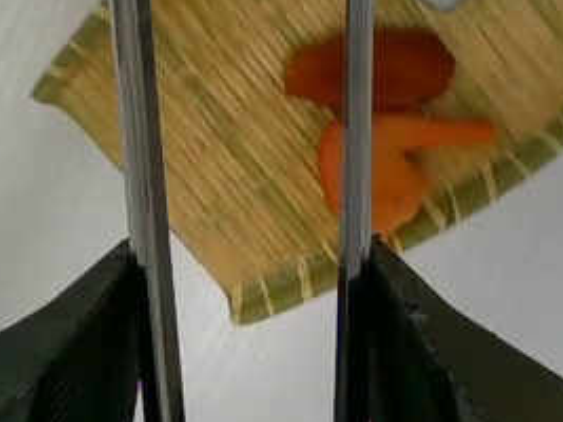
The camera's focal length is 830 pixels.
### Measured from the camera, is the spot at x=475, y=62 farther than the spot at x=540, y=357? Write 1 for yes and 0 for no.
0

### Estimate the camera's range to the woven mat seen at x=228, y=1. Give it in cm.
31.5

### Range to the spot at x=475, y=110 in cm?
33.5

